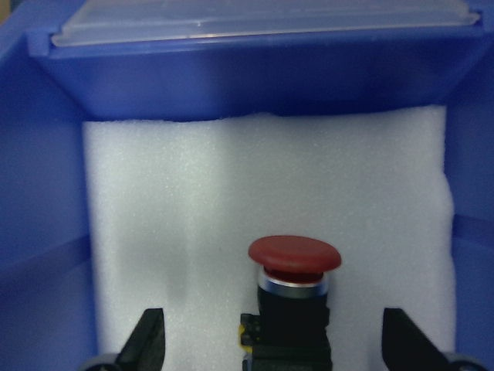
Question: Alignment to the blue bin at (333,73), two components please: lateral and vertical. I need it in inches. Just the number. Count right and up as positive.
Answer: (0.9, 4.1)

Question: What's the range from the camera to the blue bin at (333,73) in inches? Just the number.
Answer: 5.8

